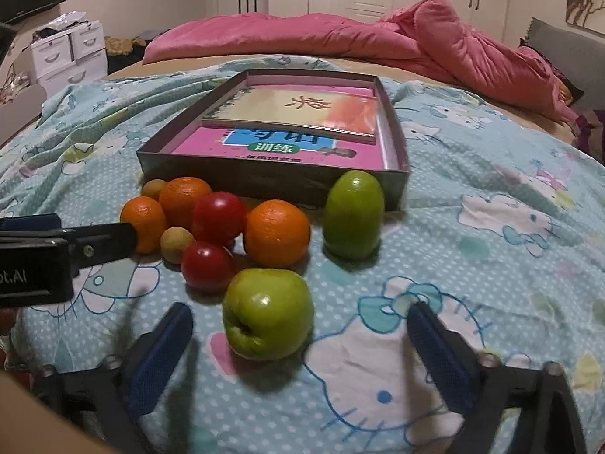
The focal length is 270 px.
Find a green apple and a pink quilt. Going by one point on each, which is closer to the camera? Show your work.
Green apple: pixel (268, 305), depth ≈ 10.0 cm
Pink quilt: pixel (426, 39), depth ≈ 54.7 cm
Compare the depths: 10.0 < 54.7
Answer: green apple
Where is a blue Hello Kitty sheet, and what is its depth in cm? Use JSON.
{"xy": [506, 235], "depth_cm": 16.1}
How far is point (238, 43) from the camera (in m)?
0.661
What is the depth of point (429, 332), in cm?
8.6
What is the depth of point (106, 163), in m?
0.220
